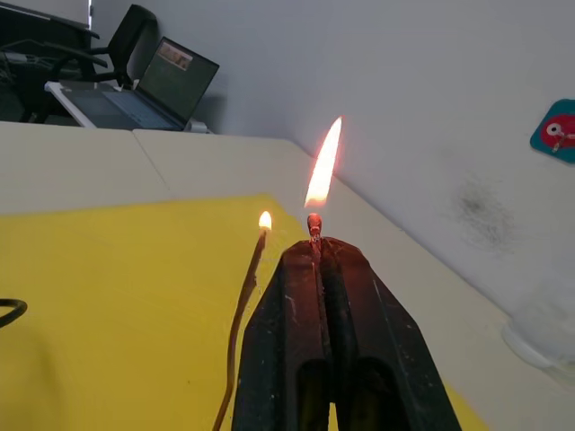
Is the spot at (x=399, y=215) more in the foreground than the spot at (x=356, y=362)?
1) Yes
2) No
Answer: 2)
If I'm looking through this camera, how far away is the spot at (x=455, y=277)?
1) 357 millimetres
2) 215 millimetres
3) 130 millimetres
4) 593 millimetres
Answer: 4)
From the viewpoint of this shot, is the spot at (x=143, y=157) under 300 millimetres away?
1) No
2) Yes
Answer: 1)
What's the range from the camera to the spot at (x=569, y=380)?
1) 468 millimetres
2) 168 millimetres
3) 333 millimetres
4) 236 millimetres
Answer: 1)
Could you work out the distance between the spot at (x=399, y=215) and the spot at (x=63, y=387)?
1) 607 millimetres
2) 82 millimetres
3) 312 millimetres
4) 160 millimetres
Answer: 1)
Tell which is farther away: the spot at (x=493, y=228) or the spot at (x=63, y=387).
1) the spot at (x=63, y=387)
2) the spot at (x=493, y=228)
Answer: 2)
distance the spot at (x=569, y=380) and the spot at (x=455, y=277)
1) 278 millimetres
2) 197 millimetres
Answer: 2)
